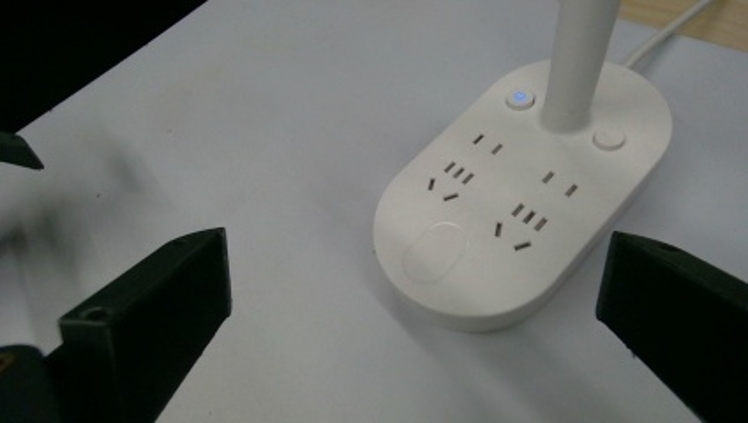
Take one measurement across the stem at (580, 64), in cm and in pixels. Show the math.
Actual size ~ 2.2 cm
Edge pixels: (551, 60), (600, 68)
Size in the image = sqrt((600 - 551)**2 + (68 - 60)**2) = 50 px
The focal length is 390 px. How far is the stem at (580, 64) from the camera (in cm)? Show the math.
Depth = focal length * actual size / size in the image = 390 * 2.2 / 50 = 17.2 cm
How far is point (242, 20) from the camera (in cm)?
41.1
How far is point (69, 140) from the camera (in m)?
0.383
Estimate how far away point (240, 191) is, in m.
0.285
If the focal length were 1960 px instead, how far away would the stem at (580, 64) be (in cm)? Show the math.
Depth = focal length * actual size / size in the image = 1960 * 2.2 / 50 = 86.2 cm
